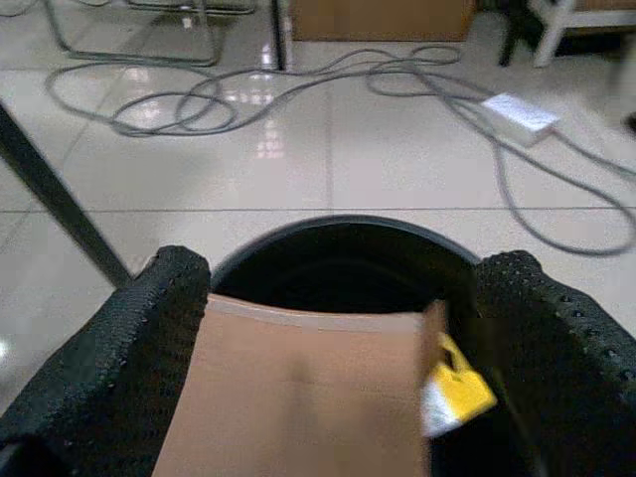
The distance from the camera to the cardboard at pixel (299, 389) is 28 cm.
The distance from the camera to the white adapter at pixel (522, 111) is 82 cm.
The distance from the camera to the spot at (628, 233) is 64 cm.
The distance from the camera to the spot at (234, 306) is 31 cm.
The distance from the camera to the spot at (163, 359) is 7 cm.
